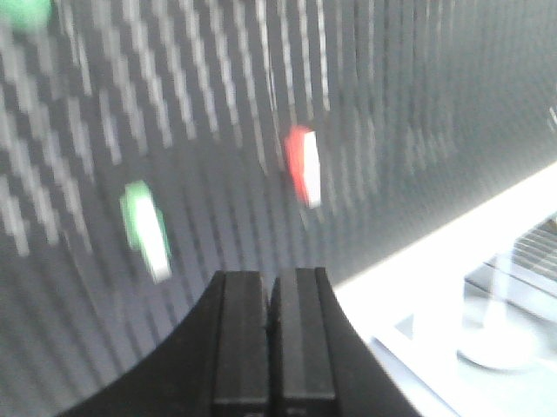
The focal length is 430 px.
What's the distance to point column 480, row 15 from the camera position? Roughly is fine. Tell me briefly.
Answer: 389 mm from the camera.
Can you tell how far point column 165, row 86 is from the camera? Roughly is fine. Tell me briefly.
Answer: That's 257 mm.
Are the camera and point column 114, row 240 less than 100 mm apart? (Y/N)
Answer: N.
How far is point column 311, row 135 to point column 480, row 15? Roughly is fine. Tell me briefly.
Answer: Just about 211 mm.
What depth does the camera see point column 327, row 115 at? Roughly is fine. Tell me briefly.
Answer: Its depth is about 333 mm.
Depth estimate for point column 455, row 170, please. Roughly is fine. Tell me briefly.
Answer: Around 462 mm.
